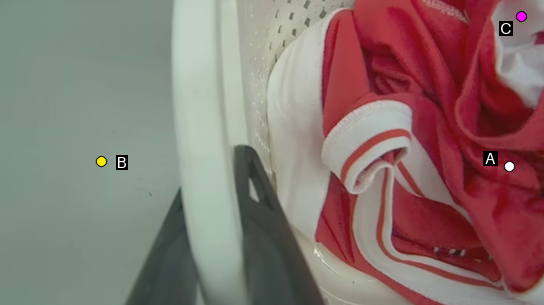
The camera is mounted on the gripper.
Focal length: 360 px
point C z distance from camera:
7 in
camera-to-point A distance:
7 in
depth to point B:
8 in
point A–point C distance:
3 in
